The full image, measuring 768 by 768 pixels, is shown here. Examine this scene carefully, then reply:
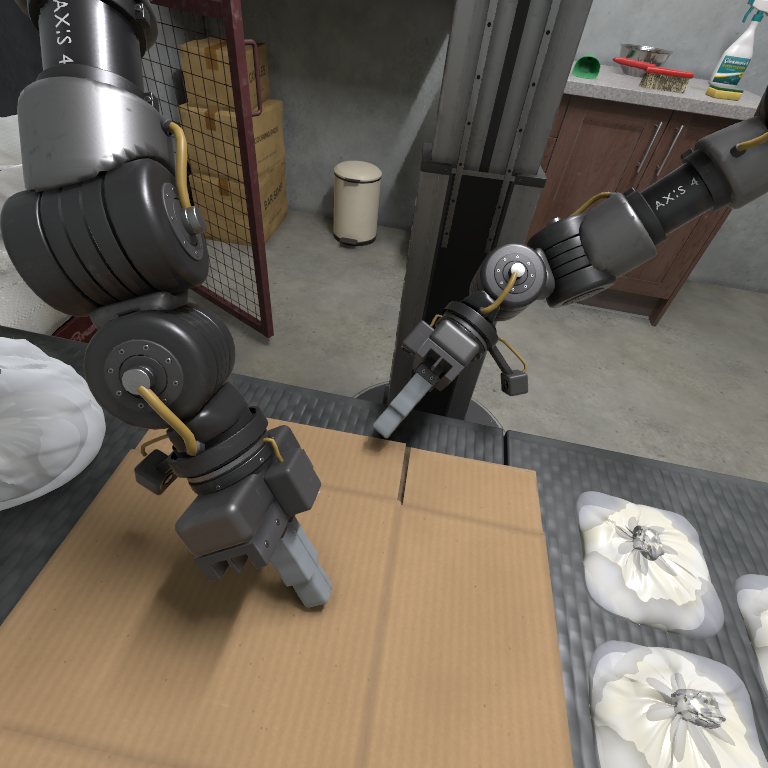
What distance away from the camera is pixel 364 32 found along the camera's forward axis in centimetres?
201.9

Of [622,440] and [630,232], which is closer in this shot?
[630,232]

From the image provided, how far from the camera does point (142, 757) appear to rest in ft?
0.915

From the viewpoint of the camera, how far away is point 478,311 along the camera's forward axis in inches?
17.94

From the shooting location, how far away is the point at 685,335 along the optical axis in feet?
6.823

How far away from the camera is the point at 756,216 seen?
222.4cm

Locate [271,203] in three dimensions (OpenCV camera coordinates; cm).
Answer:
(-59.8, -96.0, 230.3)

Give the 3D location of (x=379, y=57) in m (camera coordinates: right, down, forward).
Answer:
(-0.022, -1.563, 2.072)

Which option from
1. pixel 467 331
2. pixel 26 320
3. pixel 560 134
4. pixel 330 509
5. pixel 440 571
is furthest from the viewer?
pixel 560 134

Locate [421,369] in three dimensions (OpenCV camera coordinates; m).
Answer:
(0.039, -0.015, 0.453)

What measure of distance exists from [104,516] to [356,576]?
0.767 feet

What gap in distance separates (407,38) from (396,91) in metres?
0.213

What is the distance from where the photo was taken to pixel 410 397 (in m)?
0.452

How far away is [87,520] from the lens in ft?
1.268

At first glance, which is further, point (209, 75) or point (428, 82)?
point (428, 82)

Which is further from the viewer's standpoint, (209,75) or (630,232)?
(209,75)

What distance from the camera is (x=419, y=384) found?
1.483 ft

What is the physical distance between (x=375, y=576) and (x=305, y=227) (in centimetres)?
244.1

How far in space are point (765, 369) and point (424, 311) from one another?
1920mm

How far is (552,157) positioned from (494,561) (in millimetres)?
1774

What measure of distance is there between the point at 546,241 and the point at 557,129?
1.504m

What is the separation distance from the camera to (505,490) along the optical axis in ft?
1.496

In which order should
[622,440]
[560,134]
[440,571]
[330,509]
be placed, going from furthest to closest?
[560,134] > [622,440] > [330,509] > [440,571]
